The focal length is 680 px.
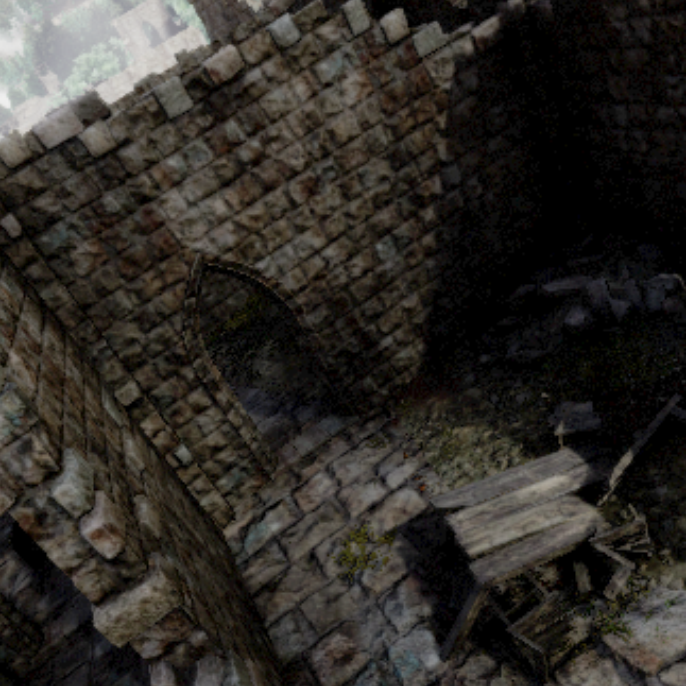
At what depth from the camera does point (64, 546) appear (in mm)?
6416

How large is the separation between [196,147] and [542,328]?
638 cm

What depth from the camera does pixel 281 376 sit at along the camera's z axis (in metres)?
16.4

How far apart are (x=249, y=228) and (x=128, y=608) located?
656 centimetres

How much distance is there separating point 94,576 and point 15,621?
682 centimetres

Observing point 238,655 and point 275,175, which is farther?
point 275,175

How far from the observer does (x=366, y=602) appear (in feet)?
30.2

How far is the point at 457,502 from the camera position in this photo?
8.44 meters

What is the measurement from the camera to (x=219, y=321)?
21.4m

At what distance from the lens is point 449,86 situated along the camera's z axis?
11789 millimetres

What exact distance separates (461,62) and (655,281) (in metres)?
4.88

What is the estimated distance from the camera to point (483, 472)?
10148mm

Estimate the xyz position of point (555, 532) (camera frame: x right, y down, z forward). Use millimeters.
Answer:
(2569, 2293, 7943)

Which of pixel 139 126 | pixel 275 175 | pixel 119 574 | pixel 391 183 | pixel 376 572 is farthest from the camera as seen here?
pixel 391 183

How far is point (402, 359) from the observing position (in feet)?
42.7

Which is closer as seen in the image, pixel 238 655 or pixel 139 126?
pixel 238 655

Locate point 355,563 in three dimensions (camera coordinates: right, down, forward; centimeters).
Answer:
(20, 331, 991)

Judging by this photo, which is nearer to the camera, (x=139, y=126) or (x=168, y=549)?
(x=168, y=549)

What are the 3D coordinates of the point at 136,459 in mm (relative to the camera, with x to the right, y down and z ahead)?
(-2747, 1593, 9167)

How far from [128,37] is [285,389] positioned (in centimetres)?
7638

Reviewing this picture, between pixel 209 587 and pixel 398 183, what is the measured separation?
7.32 m

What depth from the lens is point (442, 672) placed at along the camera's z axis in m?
7.72

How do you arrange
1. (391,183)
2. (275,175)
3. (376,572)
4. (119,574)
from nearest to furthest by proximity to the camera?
(119,574)
(376,572)
(275,175)
(391,183)
